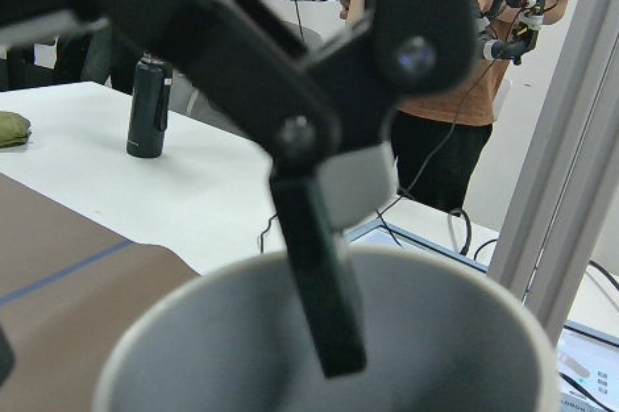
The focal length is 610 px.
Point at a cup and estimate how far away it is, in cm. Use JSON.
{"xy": [215, 373], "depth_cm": 14.3}
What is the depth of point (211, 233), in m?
0.959
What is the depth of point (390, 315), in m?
0.152
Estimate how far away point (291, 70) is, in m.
0.098
